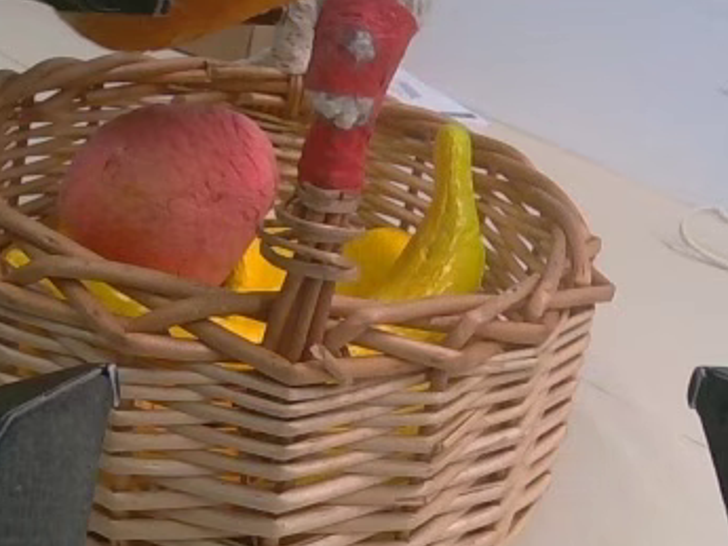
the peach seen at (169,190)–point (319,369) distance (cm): 9
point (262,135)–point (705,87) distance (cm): 59
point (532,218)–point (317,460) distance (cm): 15
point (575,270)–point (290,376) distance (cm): 10
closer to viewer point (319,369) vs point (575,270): point (319,369)
